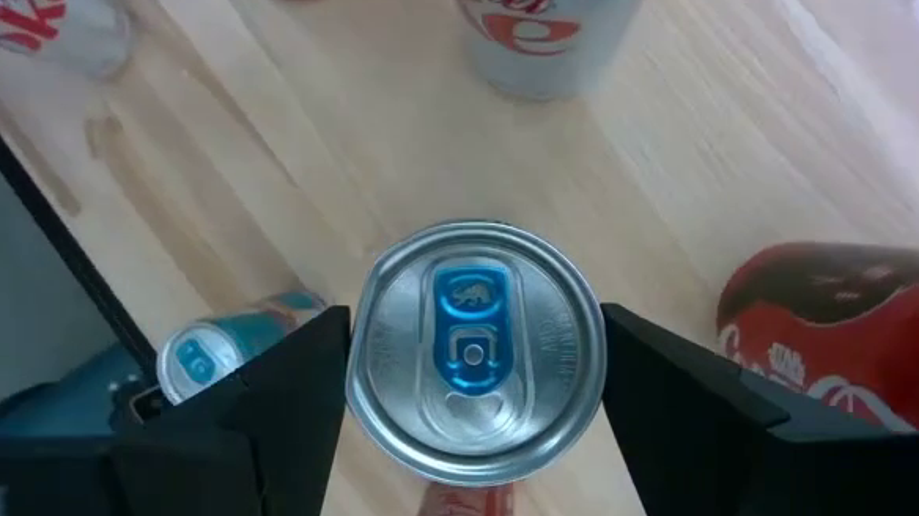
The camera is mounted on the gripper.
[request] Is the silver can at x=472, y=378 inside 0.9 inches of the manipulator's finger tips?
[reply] yes
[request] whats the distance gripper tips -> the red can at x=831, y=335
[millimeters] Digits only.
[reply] 99
